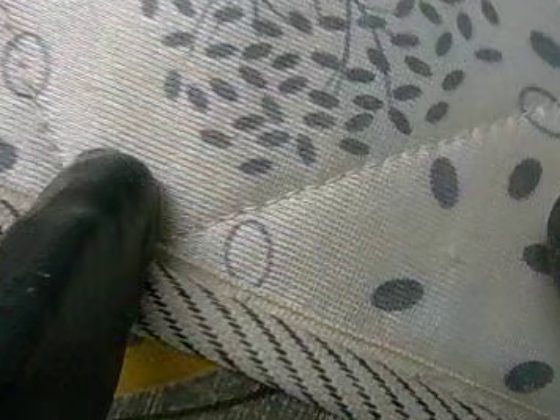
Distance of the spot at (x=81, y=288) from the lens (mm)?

About 72 millimeters

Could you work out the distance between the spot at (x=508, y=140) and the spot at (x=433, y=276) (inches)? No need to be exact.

About 1 inch

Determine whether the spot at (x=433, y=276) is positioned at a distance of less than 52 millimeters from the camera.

No

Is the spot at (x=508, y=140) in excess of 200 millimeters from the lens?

No

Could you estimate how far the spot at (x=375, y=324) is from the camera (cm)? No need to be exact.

About 10 centimeters

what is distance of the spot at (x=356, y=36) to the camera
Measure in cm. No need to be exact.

About 11 centimeters

